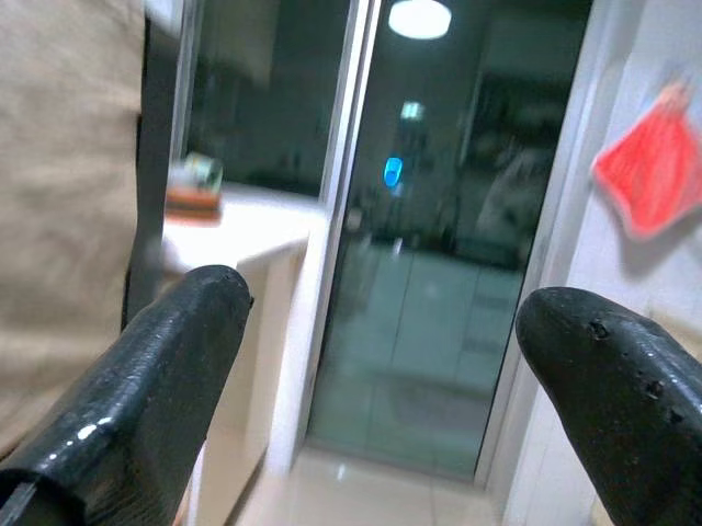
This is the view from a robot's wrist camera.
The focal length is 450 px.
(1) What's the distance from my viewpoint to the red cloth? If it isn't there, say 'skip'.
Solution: I'd say 95.4cm.
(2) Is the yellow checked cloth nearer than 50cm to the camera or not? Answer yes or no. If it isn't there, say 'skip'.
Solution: skip
